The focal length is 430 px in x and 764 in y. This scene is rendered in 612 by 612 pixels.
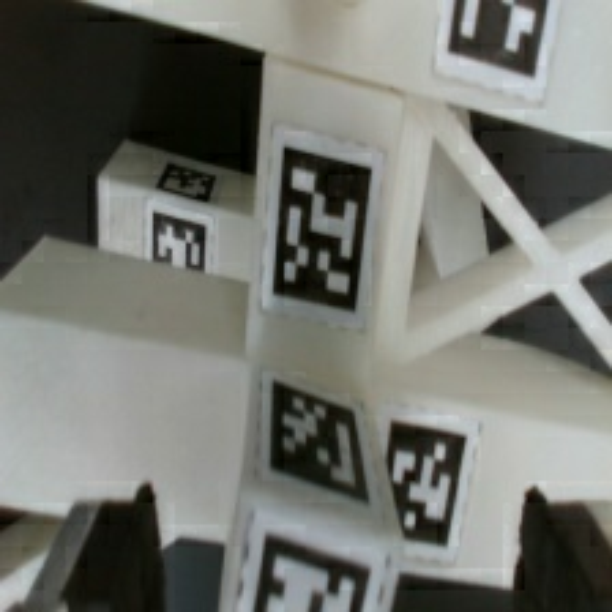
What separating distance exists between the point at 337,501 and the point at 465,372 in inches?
2.07

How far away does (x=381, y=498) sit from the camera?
83 mm

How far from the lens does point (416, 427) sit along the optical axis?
10.7cm

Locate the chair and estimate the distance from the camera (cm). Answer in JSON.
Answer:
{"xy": [329, 274], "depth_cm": 9.9}

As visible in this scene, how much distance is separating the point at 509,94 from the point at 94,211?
0.560 feet

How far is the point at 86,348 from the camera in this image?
98mm

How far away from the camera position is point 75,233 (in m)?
0.19

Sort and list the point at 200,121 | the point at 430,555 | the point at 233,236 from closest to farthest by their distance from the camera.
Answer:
the point at 430,555 → the point at 233,236 → the point at 200,121

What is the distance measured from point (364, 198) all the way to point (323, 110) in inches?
0.56

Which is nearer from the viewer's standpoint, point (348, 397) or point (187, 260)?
point (348, 397)

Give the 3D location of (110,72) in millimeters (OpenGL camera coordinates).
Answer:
(-84, 54, -181)

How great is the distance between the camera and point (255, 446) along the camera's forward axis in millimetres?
81

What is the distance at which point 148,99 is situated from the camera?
0.18 m

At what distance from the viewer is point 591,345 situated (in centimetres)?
22.0

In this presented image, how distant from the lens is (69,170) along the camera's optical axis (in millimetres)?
188

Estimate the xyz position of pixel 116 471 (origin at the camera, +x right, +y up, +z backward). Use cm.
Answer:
(-4.6, -2.3, -10.4)

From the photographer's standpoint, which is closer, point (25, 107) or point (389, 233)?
point (389, 233)

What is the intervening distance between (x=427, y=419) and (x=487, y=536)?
0.03 m
